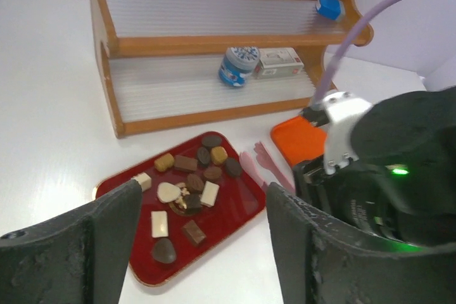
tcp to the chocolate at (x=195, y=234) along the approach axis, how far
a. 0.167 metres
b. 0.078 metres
b.
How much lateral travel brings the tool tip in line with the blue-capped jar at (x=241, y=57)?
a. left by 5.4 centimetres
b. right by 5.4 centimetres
b.
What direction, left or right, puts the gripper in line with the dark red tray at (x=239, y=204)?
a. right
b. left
a.
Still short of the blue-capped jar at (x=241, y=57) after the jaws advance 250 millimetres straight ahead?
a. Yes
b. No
a.
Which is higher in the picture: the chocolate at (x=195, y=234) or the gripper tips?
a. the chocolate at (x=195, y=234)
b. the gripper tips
b.
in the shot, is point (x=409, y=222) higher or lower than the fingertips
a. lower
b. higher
a.
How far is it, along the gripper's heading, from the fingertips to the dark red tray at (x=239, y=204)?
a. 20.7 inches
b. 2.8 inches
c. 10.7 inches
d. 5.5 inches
d.
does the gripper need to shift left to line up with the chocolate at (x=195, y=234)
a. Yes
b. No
a.
